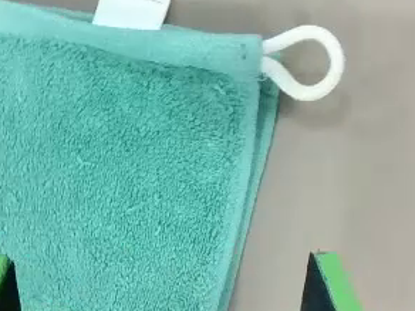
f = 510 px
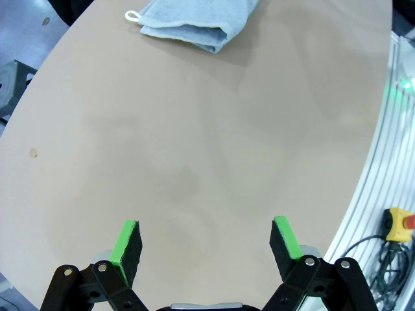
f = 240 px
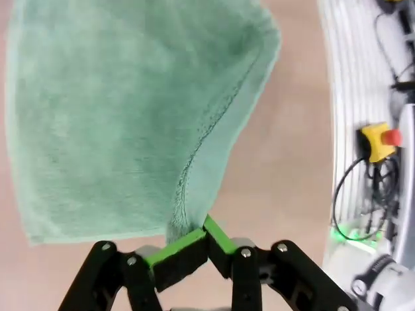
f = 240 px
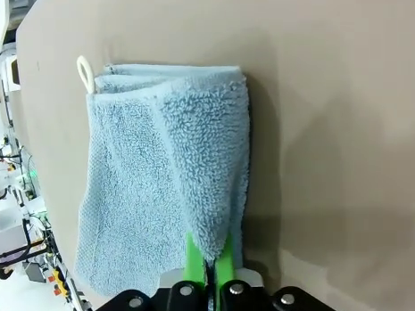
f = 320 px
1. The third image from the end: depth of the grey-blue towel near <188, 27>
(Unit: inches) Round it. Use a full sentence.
From the lens, the grey-blue towel near <188, 27> is about 14 inches away.
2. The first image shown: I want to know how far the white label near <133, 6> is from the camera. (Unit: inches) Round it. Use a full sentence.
Along the camera's viewing axis, the white label near <133, 6> is 9 inches out.
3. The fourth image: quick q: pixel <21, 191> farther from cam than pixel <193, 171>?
yep
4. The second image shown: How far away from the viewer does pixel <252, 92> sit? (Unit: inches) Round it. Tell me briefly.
The picture puts pixel <252, 92> at a depth of 14 inches.
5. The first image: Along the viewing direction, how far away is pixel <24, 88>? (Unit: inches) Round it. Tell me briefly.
The camera is separated from pixel <24, 88> by 9 inches.
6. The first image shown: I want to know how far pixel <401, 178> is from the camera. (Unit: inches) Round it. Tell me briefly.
Pixel <401, 178> sits 8 inches from the camera.
